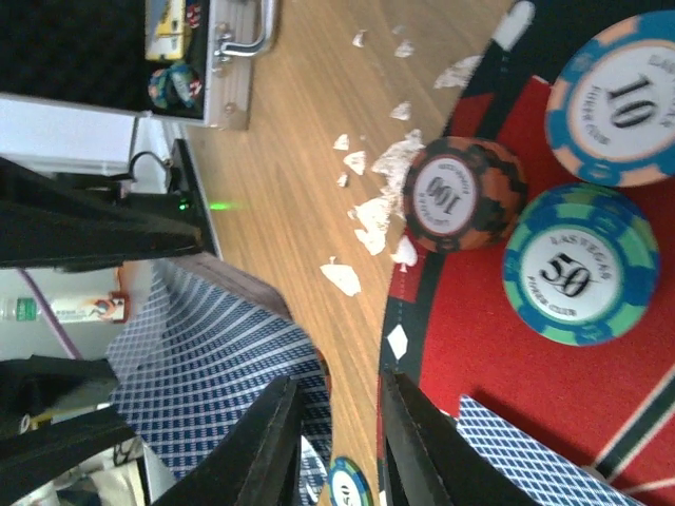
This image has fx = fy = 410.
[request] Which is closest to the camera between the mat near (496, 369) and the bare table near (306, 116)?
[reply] The mat.
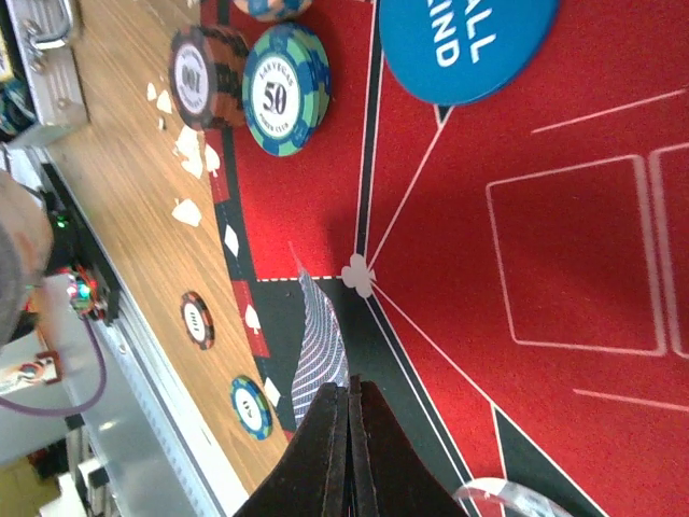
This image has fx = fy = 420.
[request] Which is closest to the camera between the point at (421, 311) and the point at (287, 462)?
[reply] The point at (287, 462).
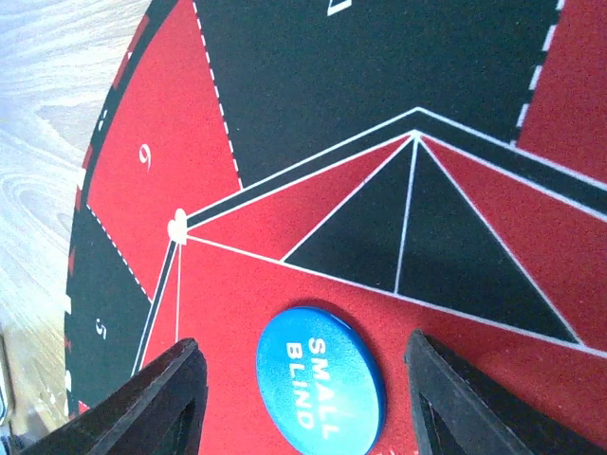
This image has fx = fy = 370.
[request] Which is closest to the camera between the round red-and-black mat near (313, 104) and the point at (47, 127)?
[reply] The round red-and-black mat near (313, 104).
